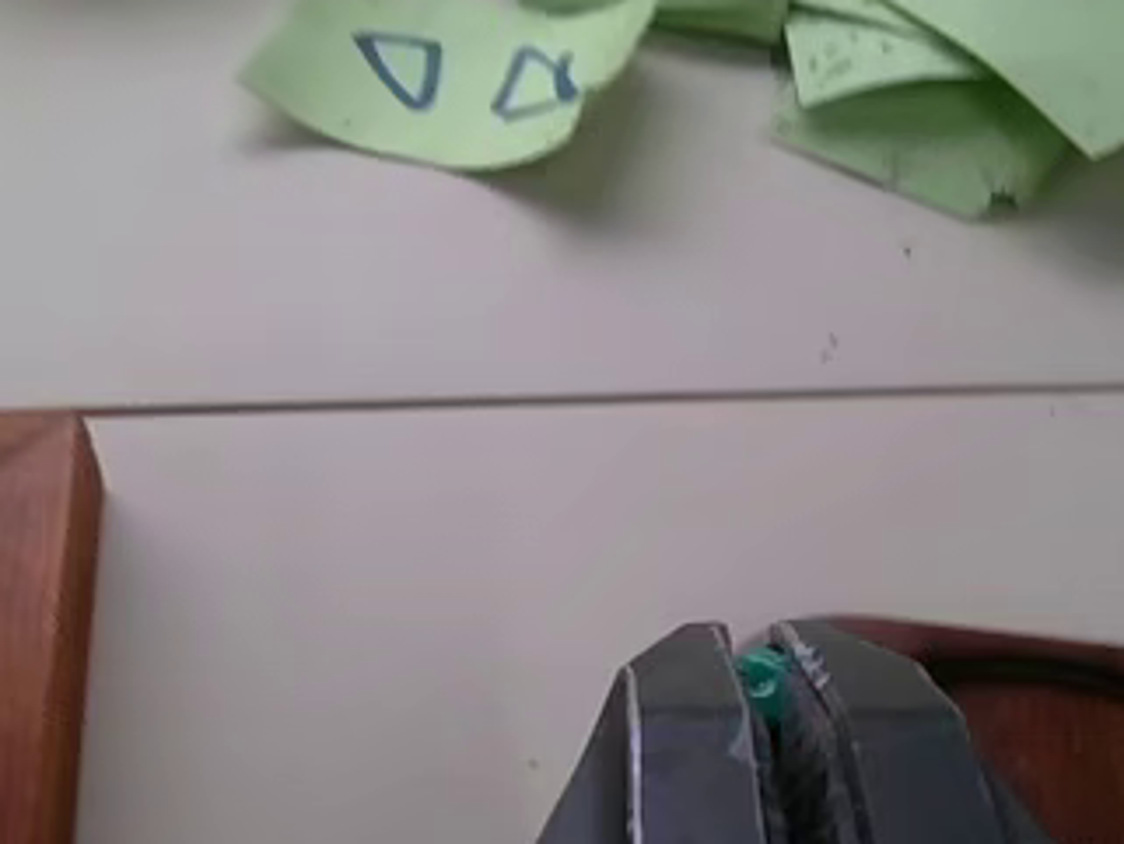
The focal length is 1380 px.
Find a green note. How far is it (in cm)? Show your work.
Pixel: (393, 61)
Edges: (278, 28), (614, 79)
Size in the image = √((614 - 278)² + (79 - 28)²) = 340 px
Actual size ≈ 6.3 cm
Distance = focal length × actual size / size in the image = 1380 × 6.3 / 340 = 25.6 cm
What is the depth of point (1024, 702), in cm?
17.3
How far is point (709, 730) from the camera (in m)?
0.08
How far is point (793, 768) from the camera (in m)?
0.08
